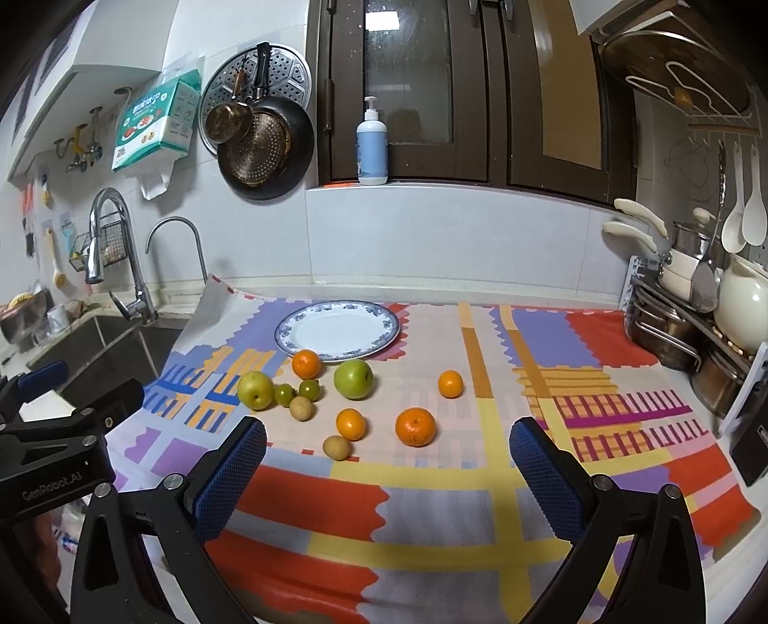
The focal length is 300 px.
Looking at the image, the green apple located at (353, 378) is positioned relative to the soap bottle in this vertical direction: down.
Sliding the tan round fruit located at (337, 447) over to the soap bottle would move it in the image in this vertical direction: up.
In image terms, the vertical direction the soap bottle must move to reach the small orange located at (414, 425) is down.
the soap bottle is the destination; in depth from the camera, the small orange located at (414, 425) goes farther
